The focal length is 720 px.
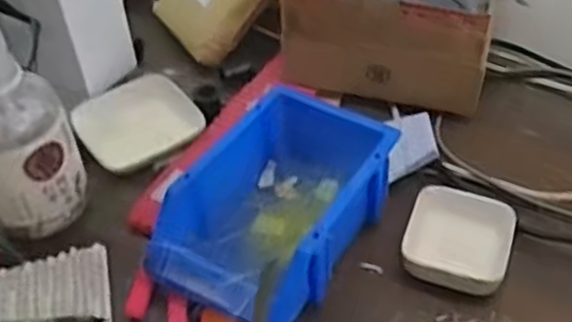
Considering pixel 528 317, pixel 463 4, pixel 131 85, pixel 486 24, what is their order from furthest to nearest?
pixel 131 85, pixel 463 4, pixel 486 24, pixel 528 317

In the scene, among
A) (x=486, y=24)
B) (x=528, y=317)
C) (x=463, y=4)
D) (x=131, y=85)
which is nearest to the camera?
(x=528, y=317)

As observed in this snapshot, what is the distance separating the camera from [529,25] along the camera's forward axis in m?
0.789

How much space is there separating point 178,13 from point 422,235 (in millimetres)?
374

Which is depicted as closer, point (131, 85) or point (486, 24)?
point (486, 24)

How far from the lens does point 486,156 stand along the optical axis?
27.83 inches

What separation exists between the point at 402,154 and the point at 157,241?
23.1cm

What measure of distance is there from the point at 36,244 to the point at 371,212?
28.2cm

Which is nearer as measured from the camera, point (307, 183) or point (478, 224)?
point (478, 224)

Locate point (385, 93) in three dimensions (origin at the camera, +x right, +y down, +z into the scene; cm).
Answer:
(9.7, -6.5, 68.8)

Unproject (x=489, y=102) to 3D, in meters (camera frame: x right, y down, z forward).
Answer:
(0.211, -0.060, 0.723)

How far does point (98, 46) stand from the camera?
70.6cm

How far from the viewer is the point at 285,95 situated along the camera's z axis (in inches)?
24.59

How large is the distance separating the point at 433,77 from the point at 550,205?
0.158 meters

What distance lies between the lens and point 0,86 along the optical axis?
0.546 m

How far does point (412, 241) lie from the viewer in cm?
56.4

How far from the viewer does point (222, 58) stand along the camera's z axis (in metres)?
0.766

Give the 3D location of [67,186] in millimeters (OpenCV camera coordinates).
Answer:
(-169, 18, 602)

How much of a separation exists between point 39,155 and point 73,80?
0.151 metres

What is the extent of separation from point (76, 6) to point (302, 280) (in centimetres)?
33.0

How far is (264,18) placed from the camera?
0.766m

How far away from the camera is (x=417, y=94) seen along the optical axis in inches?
26.48

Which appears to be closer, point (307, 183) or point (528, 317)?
point (528, 317)
